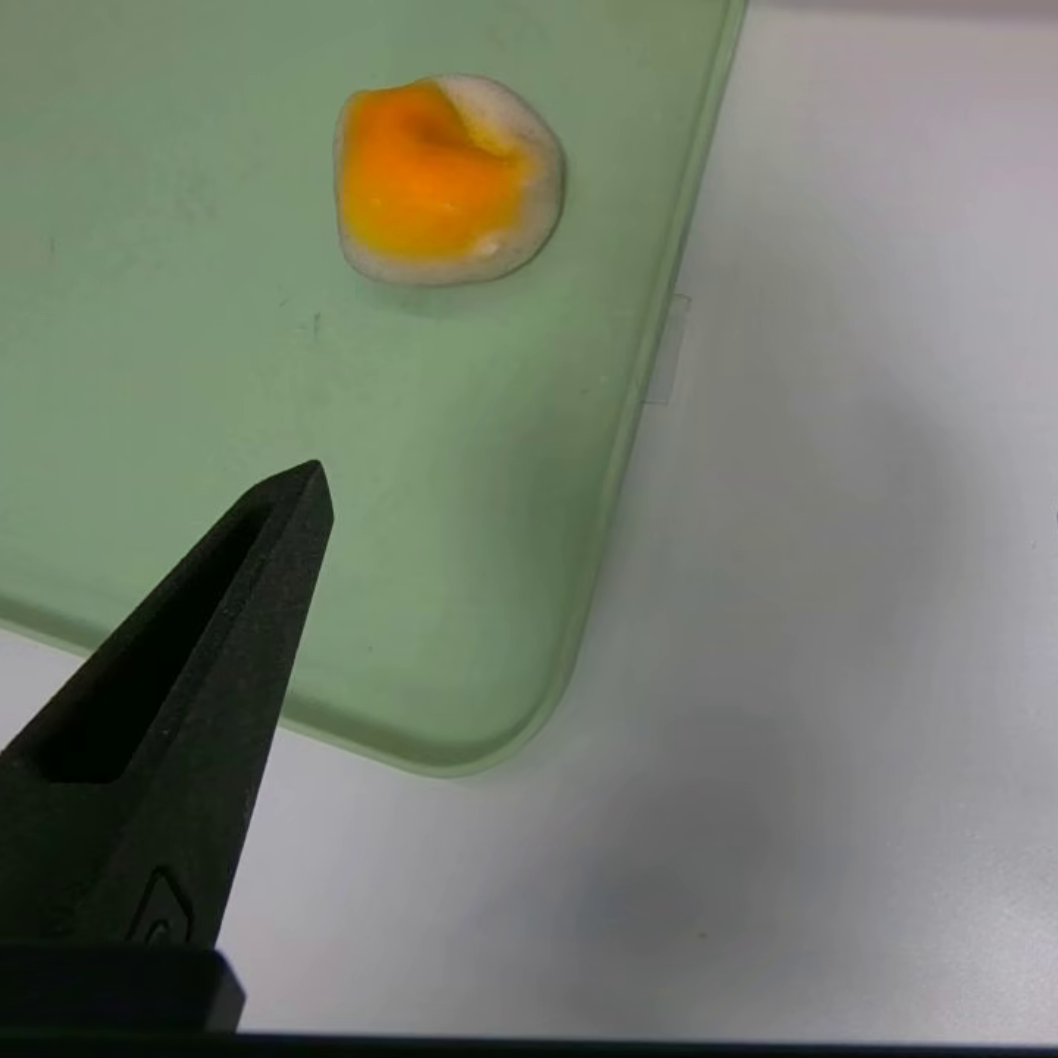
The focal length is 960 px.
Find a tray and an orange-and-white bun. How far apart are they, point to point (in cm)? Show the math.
Tray: pixel (24, 328), depth ≈ 32.1 cm
Orange-and-white bun: pixel (448, 156), depth ≈ 23.9 cm
Gap across the image ≈ 16.0 cm
Depth gap = 32.1 - 23.9 = 8.2 cm
Distance = √(gap across the image² + depth gap²) = √(16.0² + 8.2²) = 18.0 cm
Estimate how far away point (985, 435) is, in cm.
23.1
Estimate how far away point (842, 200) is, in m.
0.25
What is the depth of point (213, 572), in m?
0.10
